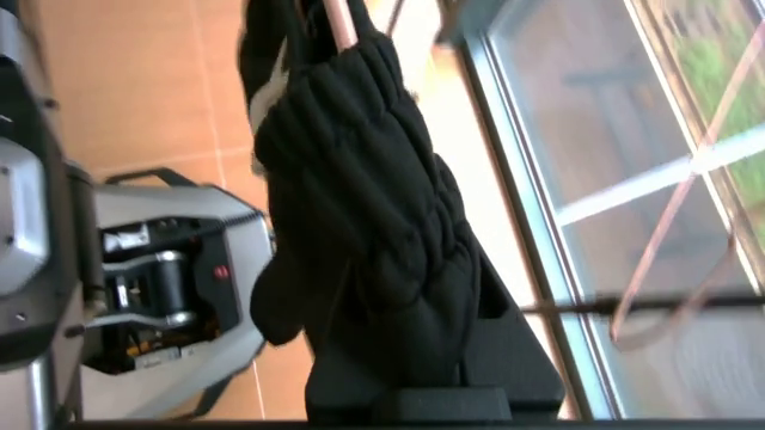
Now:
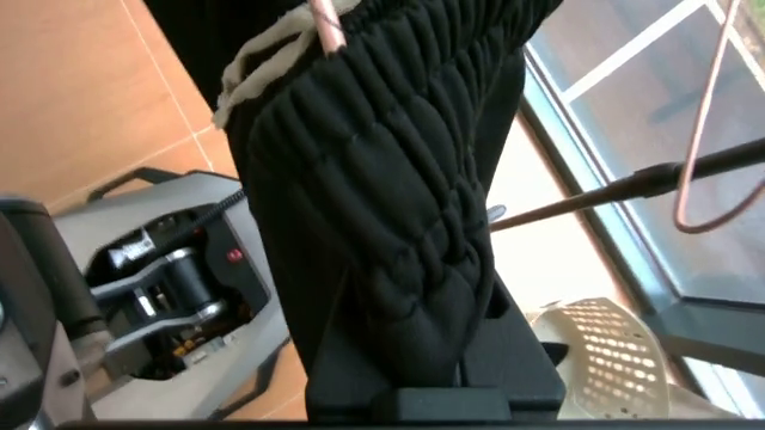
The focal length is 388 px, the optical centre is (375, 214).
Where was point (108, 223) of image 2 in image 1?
[114, 209]
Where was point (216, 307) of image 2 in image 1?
[185, 317]
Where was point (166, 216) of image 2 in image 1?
[170, 218]
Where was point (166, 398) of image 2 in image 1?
[106, 393]
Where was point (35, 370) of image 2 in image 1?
[52, 316]
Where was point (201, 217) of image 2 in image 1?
[202, 229]
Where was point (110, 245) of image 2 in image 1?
[108, 229]
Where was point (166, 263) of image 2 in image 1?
[154, 261]
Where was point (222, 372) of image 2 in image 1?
[170, 382]
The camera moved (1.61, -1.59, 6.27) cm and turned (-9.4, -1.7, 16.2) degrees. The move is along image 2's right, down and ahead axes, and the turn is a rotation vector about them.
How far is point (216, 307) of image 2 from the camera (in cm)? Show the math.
Same point in image 1: (185, 317)
Lens distortion: small
With the camera's turn undone = (185, 317) rotated by (9.4, 1.7, -16.2) degrees = (232, 295)
Parallax in x = 232 − 216 = 16 px
Pixels from centre = 232 − 375 = -143 px
Depth = (focal length × move right − pixels from centre × move ahead) / parallax = (388 × 1.61 − (-143) × 6.27) / 16 = (624.68 − (-896.61)) / 16 = 1521.29 / 16 = 95.1 cm
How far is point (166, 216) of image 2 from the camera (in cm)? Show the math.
Same point in image 1: (170, 218)
Lens distortion: small
With the camera's turn undone = (170, 218) rotated by (9.4, 1.7, -16.2) degrees = (185, 210)
Parallax in x = 185 − 166 = 19 px
Pixels from centre = 185 − 375 = -190 px
Depth = (focal length × move right − pixels from centre × move ahead) / parallax = (388 × 1.61 − (-190) × 6.27) / 19 = (624.68 − (-1191.3)) / 19 = 1815.98 / 19 = 95.6 cm
